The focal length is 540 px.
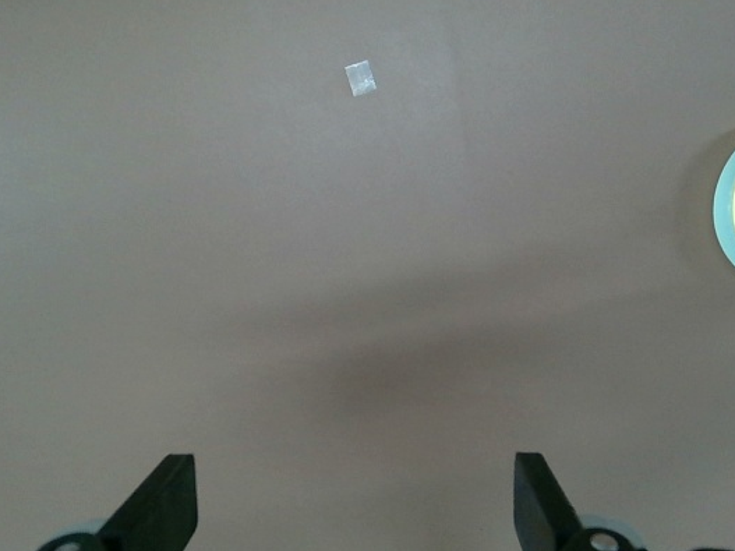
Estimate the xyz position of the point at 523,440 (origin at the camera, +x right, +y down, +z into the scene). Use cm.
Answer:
(16.9, 17.8, 58.2)

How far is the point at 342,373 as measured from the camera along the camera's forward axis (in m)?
0.580

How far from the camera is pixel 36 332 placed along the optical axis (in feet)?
1.942

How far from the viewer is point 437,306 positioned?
0.562 m

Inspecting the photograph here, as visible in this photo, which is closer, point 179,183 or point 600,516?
point 179,183

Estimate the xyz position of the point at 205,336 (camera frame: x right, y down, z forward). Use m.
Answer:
(-0.171, 0.065, 0.582)

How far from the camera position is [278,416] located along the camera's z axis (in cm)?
59.3

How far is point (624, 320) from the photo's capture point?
0.553 m

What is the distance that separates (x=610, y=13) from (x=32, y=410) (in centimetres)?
72.8

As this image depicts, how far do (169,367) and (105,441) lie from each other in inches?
4.65

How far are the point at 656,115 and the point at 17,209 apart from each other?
65.2 cm

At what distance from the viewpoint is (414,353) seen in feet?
1.877

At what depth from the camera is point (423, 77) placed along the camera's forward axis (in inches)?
20.28

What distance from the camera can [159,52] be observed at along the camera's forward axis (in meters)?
0.525

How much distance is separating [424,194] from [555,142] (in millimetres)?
138

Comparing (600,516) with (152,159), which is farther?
(600,516)

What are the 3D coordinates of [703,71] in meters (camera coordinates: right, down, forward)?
(0.323, -0.196, 0.498)

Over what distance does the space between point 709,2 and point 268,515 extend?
695 millimetres

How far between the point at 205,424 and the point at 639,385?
0.470 meters

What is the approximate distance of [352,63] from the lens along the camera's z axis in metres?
0.517
